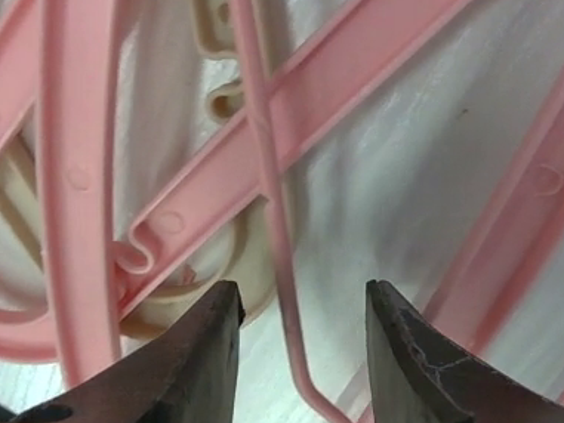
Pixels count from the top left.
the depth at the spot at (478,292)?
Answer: 0.146 metres or so.
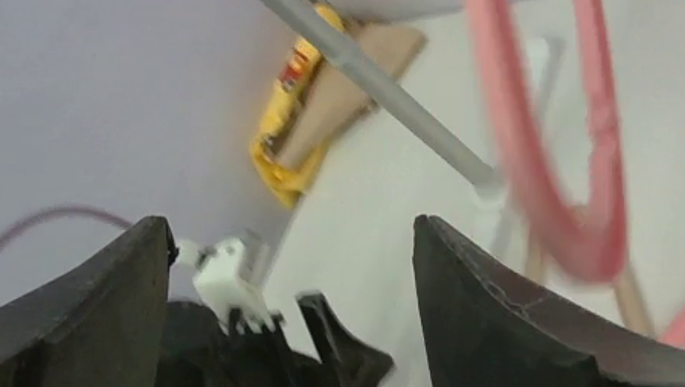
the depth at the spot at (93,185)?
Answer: 0.806 metres or so.
